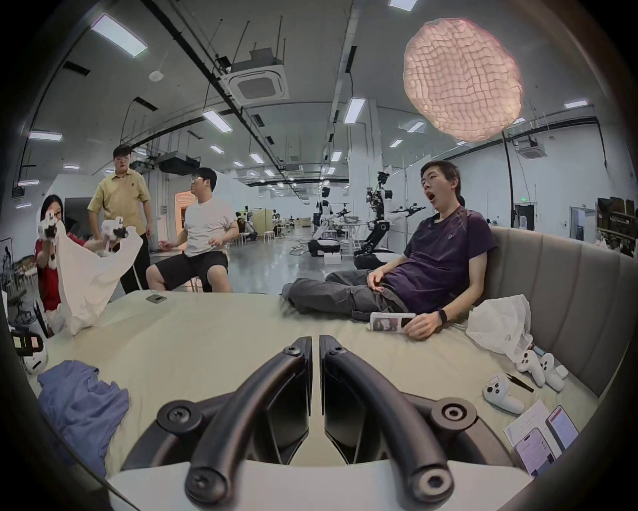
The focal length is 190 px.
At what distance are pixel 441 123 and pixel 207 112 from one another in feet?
14.585

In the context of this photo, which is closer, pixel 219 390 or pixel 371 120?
pixel 219 390

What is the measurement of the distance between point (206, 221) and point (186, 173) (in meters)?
6.944

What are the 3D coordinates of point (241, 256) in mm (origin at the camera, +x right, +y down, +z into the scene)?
(-1968, 4, 4546)

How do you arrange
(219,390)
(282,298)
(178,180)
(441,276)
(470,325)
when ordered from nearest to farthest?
(219,390)
(470,325)
(441,276)
(282,298)
(178,180)

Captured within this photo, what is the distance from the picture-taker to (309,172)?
7.119 m

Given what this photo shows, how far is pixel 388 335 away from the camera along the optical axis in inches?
21.97

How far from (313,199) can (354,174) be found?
2.052 meters

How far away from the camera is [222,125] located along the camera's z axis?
143.45 inches

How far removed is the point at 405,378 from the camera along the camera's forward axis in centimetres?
36.6

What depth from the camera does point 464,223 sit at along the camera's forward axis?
594 millimetres

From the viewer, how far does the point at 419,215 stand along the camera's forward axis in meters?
2.757

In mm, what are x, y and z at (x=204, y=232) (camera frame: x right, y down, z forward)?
(-861, -178, 1245)

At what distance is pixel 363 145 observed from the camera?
539.1cm

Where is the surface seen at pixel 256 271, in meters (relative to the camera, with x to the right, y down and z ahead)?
(-1.122, 0.280, 3.228)

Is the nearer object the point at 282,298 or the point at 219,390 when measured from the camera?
the point at 219,390

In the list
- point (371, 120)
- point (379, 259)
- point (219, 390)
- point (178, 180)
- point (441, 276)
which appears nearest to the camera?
point (219, 390)

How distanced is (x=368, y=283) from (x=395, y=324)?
20.2 centimetres

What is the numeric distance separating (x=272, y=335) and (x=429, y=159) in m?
2.836

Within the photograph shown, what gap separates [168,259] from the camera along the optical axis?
3.903 feet

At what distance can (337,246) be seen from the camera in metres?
3.989

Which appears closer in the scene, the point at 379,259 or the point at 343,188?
the point at 379,259

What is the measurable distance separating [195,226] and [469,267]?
165.6cm
